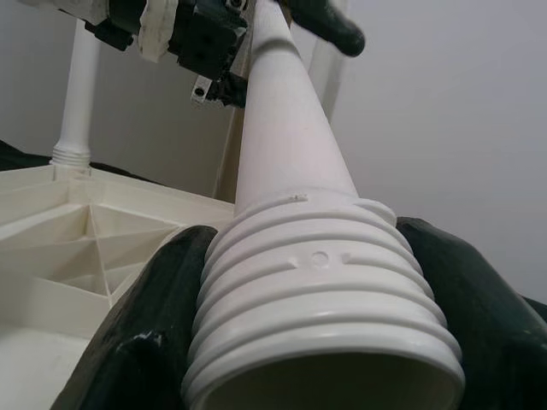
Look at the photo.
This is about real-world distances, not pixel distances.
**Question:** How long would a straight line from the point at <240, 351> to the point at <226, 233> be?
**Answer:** 26 mm.

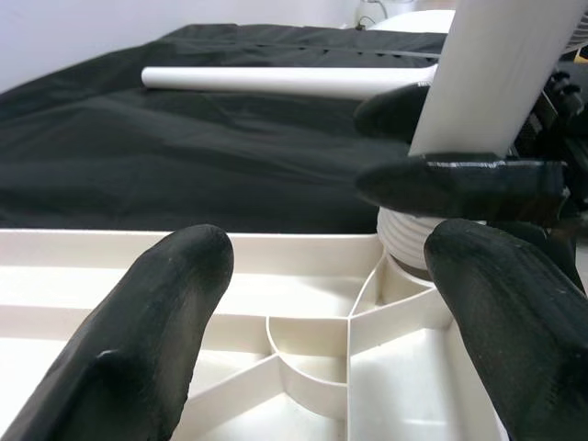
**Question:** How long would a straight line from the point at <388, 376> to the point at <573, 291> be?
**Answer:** 116 mm.

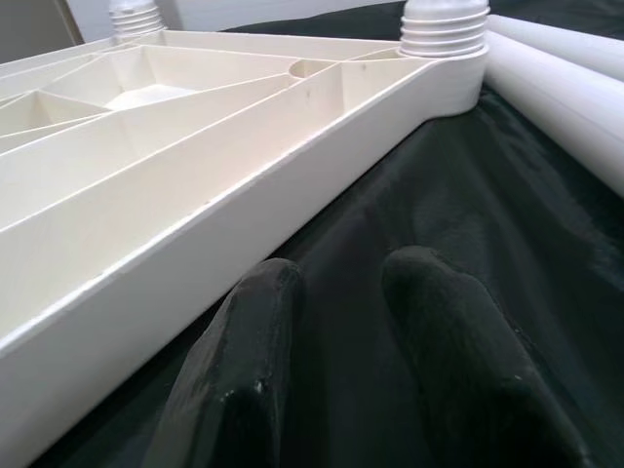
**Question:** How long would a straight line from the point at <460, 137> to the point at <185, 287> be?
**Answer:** 147 mm.

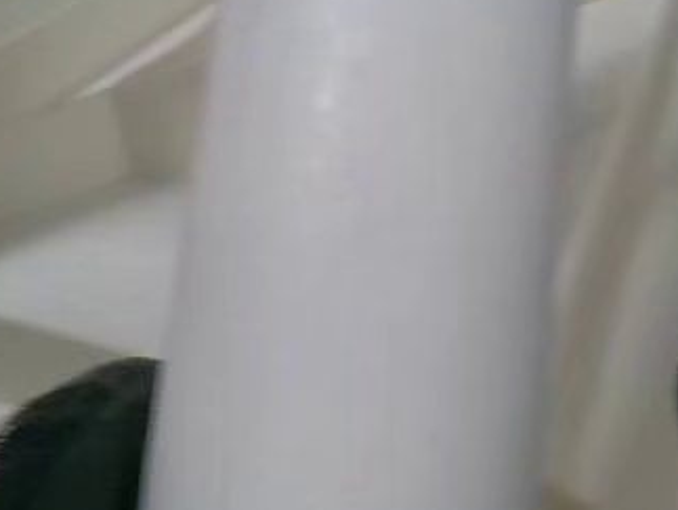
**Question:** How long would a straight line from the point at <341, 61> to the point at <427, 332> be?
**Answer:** 24 mm.

